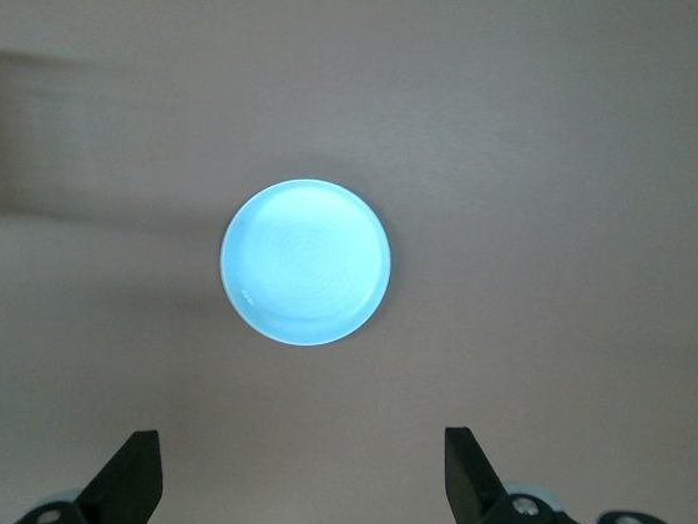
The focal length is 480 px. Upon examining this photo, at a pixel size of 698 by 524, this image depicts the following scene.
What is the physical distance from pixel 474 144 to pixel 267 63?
0.24 m

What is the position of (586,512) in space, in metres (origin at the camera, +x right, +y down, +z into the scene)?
(0.294, 0.310, 0.601)

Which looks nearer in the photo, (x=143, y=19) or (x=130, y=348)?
(x=143, y=19)

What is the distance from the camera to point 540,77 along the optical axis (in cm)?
51.5

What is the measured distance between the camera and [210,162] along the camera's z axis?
1.697ft

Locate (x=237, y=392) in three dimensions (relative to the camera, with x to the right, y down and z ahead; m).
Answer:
(-0.131, 0.153, 0.561)

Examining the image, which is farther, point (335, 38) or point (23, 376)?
point (23, 376)

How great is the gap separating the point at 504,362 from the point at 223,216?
36.1 centimetres

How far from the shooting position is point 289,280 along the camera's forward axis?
539 millimetres

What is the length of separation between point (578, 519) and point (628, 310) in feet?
0.89

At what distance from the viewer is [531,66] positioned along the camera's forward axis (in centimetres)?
51.3

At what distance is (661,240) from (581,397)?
0.20 meters

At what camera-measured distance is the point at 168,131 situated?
0.51m

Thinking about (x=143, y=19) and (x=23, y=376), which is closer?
(x=143, y=19)

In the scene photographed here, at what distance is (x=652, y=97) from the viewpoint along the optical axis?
0.52m

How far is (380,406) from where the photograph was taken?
569 mm

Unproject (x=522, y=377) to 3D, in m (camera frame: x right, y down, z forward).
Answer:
(0.203, 0.135, 0.569)

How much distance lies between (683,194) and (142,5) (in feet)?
2.02

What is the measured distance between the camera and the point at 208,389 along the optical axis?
559mm

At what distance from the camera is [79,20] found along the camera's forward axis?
488 millimetres

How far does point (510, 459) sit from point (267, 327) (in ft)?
1.10
